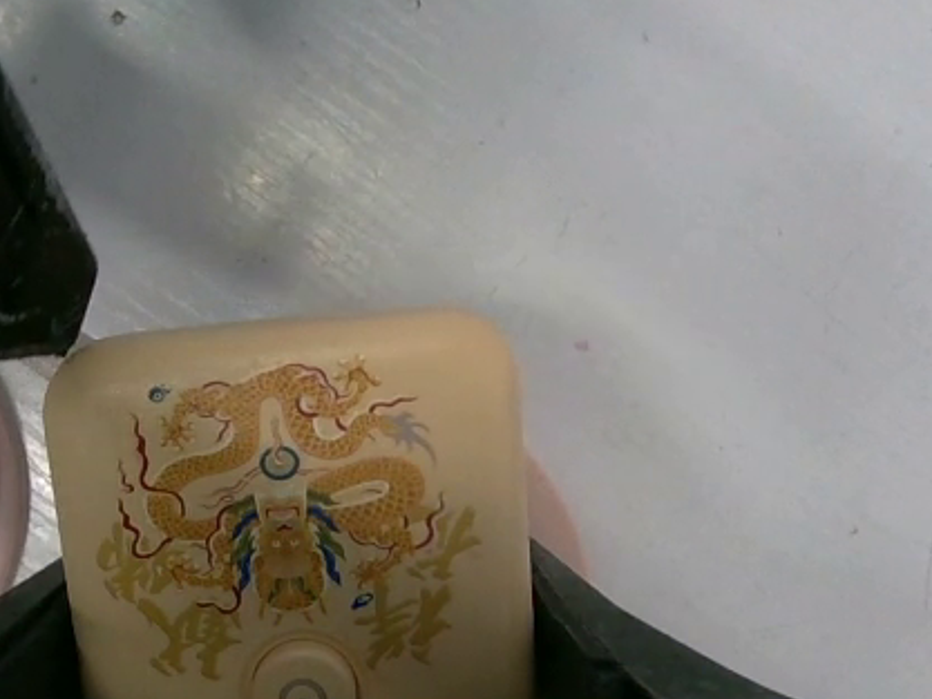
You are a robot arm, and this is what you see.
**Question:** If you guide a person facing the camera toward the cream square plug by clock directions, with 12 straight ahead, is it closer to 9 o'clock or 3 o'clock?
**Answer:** 3 o'clock

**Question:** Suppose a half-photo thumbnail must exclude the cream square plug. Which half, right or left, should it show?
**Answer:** right

